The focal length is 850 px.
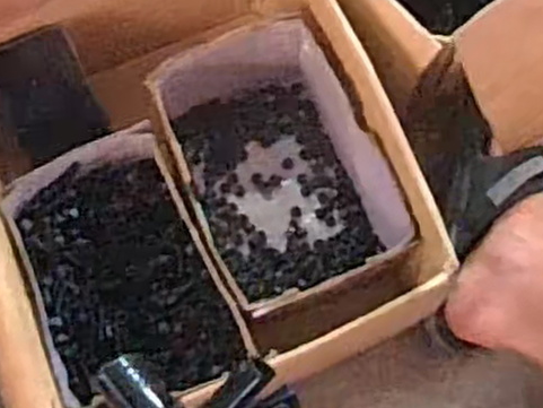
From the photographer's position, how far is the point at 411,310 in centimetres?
58.9

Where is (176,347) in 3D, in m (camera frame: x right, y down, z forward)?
(-0.070, 0.106, 0.633)

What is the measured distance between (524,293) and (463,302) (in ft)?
0.156

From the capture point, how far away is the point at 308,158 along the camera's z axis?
2.434 ft

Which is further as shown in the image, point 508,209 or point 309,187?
point 309,187

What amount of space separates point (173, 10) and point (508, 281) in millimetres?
360

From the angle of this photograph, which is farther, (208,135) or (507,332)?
(208,135)

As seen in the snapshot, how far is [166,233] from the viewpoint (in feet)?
2.167

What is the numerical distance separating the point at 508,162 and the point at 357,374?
0.205 metres

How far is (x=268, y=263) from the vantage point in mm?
706

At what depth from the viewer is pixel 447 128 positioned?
0.686 metres

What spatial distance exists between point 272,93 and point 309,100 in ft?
0.110

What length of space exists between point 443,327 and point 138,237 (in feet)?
0.810

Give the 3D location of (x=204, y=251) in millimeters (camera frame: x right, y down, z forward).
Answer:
(-48, 34, 615)

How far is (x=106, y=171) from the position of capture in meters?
0.661

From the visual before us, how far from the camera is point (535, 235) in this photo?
0.637m

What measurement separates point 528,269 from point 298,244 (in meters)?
0.188

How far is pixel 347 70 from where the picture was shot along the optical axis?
663 mm

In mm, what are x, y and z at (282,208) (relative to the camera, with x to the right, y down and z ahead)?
(10, 4, 729)

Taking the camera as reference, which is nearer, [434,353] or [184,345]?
[184,345]

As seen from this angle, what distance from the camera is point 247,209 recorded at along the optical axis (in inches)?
28.61
